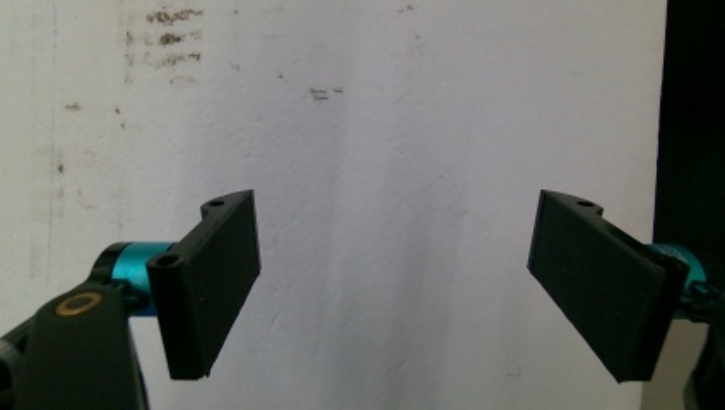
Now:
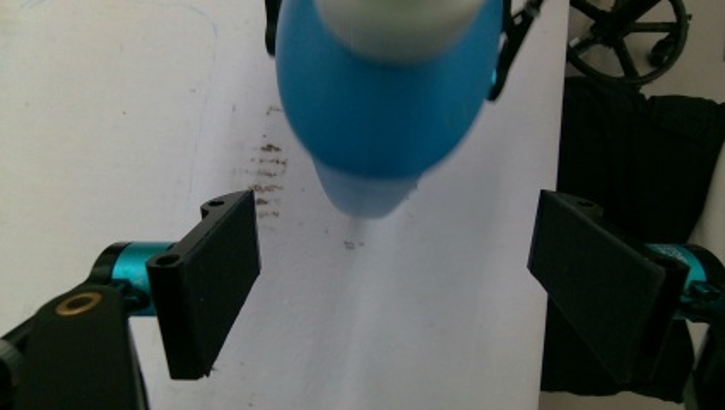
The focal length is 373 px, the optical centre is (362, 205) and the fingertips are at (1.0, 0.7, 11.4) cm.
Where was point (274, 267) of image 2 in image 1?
[203, 140]
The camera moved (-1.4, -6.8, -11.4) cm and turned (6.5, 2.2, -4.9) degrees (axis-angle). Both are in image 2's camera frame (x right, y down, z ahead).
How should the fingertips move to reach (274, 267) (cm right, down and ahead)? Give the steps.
Match in image 1: (203, 140)
Lens distortion: small
With the camera's turn undone = (203, 140) rotated by (-6.5, -2.2, 4.9) degrees = (193, 168)
Disparity in y = 168 - 267 = -99 px
Pixels from centre = 168 - 205 = -37 px
Depth = (focal length * move down - pixels from centre * move ahead) / disparity = (373 * (-6.8) - (-37) * (-11.4)) / (-99) = (-2536.4 - 421.8) / (-99) = -2958.2 / (-99) = 29.9 cm
Right of the camera = (x - centre x) * depth / focal length = (274 - 362) * 29.9 / 373 = -7.1 cm
Down from the camera = (y - centre y) * depth / focal length = (267 - 205) * 29.9 / 373 = 5.0 cm
Offset = (right, down, depth) - fingertips = (-7.1, 5.0, 29.9) - (1.0, 0.7, 11.4) = (-8.1, 4.3, 18.5) cm
Between the fingers? no
